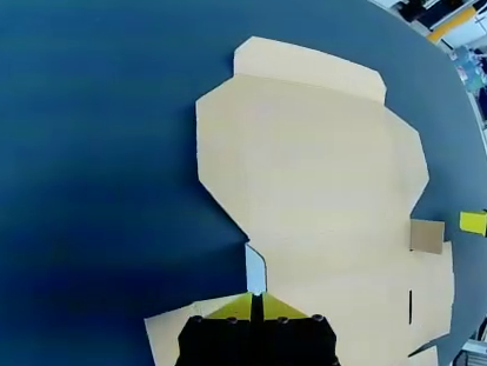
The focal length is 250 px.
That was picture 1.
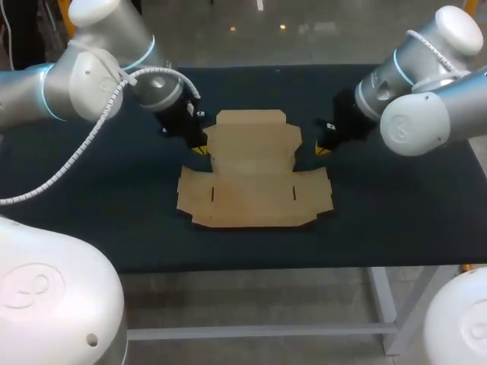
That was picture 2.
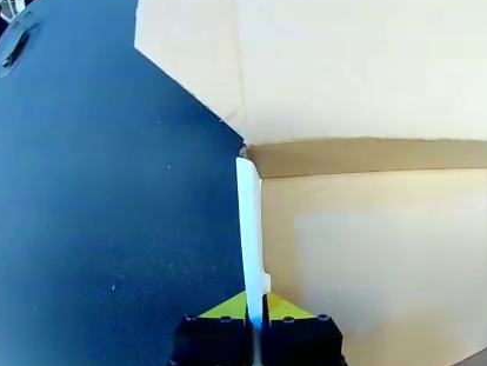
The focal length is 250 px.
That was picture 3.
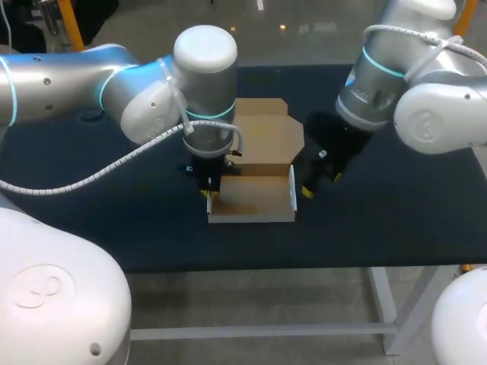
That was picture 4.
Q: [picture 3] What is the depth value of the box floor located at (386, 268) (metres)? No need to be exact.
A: About 0.11 m.
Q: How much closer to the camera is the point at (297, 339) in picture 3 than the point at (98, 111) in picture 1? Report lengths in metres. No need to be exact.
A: 0.10 m.
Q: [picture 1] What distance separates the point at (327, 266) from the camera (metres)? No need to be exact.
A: About 0.19 m.
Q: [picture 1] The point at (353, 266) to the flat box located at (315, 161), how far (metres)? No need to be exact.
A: About 0.10 m.
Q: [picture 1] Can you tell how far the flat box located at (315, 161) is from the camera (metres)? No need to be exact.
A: About 0.21 m.
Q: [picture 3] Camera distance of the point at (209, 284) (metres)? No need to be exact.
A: About 0.12 m.
